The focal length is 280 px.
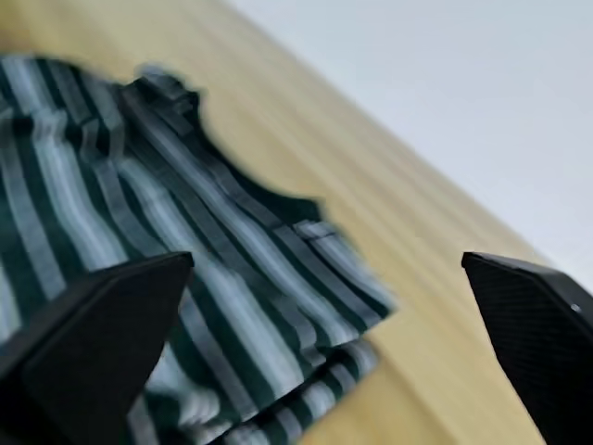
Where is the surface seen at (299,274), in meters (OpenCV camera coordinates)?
(-0.002, 0.027, 0.210)

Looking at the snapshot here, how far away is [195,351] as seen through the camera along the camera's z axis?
0.148 meters

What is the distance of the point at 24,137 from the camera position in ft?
0.595

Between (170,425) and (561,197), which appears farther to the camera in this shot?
(561,197)

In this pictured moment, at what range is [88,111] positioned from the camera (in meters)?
0.214

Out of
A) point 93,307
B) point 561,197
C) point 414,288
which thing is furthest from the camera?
point 561,197

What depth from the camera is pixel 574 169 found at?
46.5cm

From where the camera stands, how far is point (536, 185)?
19.70 inches

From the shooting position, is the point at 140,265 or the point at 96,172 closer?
the point at 140,265

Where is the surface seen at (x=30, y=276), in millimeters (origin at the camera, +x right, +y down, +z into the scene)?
(-131, 18, 134)

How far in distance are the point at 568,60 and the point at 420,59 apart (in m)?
0.240

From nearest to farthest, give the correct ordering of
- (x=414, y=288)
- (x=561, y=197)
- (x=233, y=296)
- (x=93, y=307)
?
(x=93, y=307), (x=233, y=296), (x=414, y=288), (x=561, y=197)

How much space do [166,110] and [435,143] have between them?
0.514 metres

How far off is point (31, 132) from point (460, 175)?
2.071 ft

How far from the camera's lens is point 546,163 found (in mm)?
486

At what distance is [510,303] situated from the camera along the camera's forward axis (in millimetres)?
70

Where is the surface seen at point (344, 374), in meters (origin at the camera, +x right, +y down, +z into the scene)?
(0.026, 0.084, 0.174)

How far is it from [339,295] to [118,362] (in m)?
0.166

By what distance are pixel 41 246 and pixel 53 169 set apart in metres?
0.061

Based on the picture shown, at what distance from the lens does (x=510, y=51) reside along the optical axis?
483 mm

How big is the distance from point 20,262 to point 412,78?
2.176 feet

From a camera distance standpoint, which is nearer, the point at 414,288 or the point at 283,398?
the point at 283,398

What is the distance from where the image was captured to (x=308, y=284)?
0.679 ft
